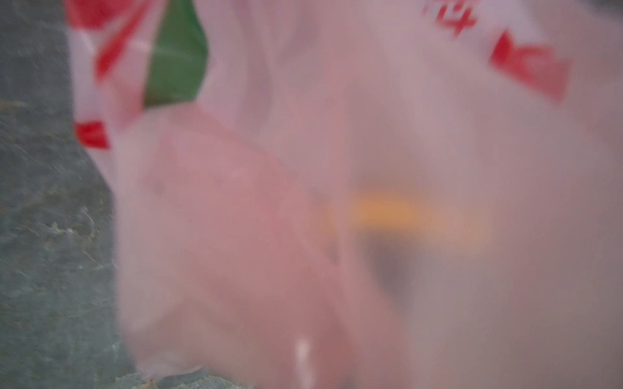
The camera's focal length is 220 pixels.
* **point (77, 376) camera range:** 17.9 cm
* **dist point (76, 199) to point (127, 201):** 4.3 cm
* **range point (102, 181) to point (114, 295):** 9.8 cm
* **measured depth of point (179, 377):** 18.7 cm
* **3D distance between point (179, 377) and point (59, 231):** 16.1 cm
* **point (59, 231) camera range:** 19.4 cm
